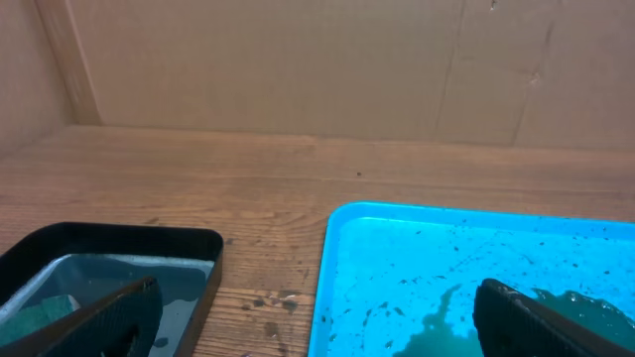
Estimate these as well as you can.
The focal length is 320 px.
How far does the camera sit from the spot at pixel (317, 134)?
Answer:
0.624m
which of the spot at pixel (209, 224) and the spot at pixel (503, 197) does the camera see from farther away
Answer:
The spot at pixel (503, 197)
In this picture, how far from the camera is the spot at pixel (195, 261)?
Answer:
0.320m
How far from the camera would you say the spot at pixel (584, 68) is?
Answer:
0.527m
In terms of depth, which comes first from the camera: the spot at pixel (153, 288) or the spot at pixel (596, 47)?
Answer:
The spot at pixel (153, 288)
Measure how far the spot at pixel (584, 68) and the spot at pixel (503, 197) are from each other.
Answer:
0.291m
